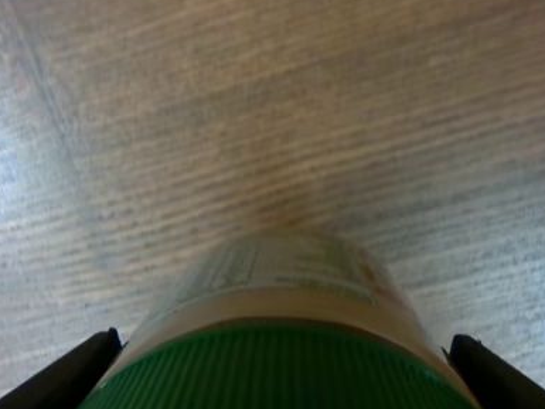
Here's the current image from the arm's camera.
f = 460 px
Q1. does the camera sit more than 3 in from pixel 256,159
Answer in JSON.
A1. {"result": true}

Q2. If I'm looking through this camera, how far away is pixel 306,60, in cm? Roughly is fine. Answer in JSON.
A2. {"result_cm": 14}

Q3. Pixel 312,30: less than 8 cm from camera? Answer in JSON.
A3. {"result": false}

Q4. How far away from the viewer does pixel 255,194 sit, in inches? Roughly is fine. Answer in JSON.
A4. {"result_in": 6}

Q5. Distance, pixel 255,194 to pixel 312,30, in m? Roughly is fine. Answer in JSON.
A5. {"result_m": 0.05}

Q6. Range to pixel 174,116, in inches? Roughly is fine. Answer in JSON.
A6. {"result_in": 6}

